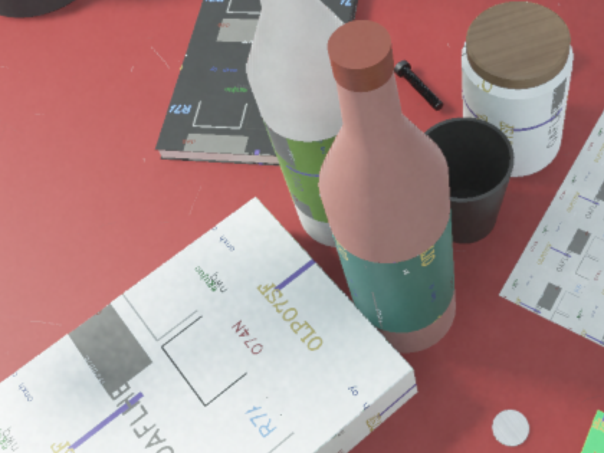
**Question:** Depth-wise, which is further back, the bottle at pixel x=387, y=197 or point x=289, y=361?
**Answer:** point x=289, y=361

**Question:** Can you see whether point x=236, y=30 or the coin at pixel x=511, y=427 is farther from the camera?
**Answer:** point x=236, y=30

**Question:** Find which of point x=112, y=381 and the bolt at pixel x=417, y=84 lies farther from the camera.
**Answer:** the bolt at pixel x=417, y=84

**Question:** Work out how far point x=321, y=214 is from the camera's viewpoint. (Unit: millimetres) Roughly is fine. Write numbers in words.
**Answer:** six hundred thirty-two millimetres

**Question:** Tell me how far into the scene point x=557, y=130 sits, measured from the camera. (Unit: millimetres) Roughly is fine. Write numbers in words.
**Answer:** six hundred thirty-six millimetres

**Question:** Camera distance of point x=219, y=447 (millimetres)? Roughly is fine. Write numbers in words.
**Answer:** five hundred sixty millimetres

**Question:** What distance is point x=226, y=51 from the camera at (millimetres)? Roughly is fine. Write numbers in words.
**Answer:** seven hundred eighty-one millimetres

